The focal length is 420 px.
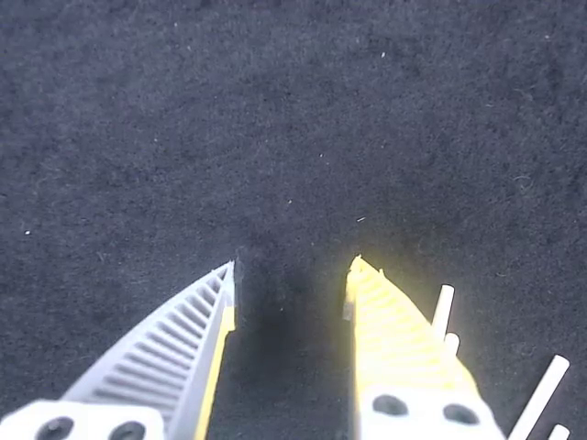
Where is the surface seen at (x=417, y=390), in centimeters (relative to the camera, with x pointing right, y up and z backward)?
(2.6, -3.4, -8.2)

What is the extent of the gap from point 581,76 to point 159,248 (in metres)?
0.15

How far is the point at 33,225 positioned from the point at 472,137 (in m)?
0.14

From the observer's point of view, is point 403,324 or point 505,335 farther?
point 505,335

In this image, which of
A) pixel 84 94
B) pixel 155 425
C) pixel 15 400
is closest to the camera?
pixel 155 425

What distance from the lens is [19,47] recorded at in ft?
0.39

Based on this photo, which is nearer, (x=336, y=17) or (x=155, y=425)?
(x=155, y=425)

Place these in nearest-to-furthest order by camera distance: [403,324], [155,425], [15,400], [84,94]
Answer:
1. [155,425]
2. [403,324]
3. [84,94]
4. [15,400]

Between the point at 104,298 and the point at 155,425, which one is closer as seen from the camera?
the point at 155,425

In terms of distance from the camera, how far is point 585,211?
0.15 m

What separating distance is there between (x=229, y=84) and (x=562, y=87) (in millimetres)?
110

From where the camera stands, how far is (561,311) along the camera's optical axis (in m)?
0.16

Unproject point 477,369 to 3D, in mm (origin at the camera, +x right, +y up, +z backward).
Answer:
(77, -61, -166)

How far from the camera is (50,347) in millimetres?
143

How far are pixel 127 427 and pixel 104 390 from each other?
0.050ft

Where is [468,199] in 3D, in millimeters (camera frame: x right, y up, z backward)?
(64, 5, -145)

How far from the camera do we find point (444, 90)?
13.5cm

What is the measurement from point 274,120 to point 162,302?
0.237ft

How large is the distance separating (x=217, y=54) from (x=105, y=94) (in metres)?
0.04

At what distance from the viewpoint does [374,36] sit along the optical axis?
0.421ft

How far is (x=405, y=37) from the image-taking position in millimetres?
129

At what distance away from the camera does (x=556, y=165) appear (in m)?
0.15

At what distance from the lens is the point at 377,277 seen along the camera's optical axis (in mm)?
124
